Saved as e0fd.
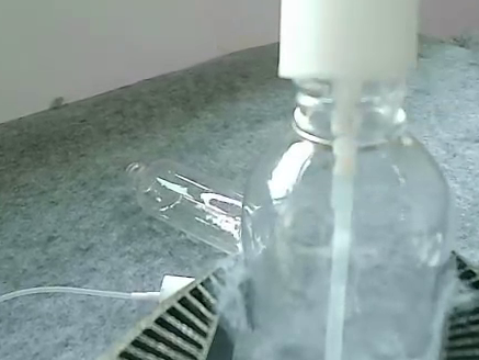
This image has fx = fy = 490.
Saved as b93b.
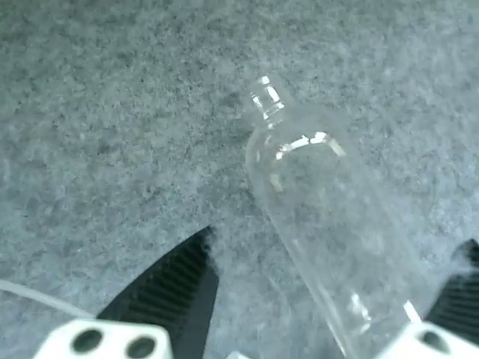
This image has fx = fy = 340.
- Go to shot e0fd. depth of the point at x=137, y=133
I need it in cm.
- 43.9 cm
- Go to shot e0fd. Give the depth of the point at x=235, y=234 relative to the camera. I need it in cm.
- 32.5 cm
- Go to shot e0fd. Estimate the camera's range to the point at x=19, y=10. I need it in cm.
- 43.3 cm
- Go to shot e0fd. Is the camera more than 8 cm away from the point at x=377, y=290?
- yes
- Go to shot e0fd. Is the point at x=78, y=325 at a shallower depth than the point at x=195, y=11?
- yes
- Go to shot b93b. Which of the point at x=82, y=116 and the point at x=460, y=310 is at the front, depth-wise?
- the point at x=460, y=310
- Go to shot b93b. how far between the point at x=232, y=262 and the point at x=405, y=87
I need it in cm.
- 11.5 cm
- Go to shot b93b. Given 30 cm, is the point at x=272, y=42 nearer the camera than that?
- yes
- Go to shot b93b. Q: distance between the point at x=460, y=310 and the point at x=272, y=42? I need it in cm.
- 12.7 cm
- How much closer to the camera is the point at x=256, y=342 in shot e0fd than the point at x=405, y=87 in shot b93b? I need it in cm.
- 4.3 cm
